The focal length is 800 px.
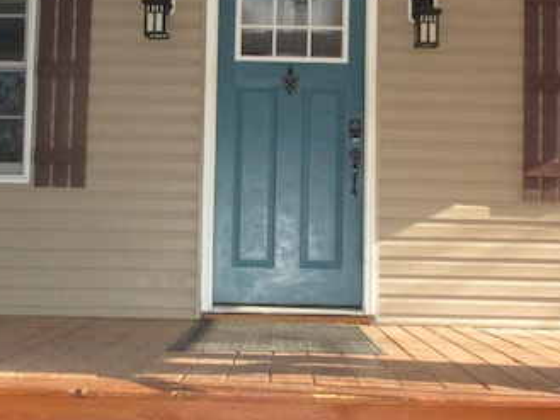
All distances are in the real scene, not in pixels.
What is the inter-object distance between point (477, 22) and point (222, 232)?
1.91m

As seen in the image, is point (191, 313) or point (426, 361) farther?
point (191, 313)

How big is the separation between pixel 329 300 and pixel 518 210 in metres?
1.20

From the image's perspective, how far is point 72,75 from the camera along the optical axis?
15.0 ft

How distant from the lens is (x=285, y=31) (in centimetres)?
466

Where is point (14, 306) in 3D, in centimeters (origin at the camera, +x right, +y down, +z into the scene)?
(-151, 55, 454)

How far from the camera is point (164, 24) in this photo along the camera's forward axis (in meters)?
4.53

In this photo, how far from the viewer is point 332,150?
4634 millimetres

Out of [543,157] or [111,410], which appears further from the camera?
[543,157]

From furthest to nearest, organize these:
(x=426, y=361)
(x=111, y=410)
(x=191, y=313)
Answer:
(x=191, y=313)
(x=426, y=361)
(x=111, y=410)

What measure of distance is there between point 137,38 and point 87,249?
49.1 inches

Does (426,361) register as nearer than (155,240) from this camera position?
Yes

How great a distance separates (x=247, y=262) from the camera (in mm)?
4629

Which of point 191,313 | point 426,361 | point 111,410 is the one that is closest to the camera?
point 111,410

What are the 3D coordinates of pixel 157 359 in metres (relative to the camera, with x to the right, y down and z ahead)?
(-0.46, 0.56, 2.99)

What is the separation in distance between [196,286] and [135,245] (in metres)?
0.42

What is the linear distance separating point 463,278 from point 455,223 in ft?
1.03

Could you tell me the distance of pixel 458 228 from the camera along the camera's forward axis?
4589 mm

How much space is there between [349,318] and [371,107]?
1207 mm

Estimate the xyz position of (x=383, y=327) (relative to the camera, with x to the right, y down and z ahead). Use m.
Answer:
(0.57, 0.64, 4.39)

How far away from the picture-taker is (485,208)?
4.60 meters

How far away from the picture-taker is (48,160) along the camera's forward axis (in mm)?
4552

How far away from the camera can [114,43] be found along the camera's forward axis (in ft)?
15.1
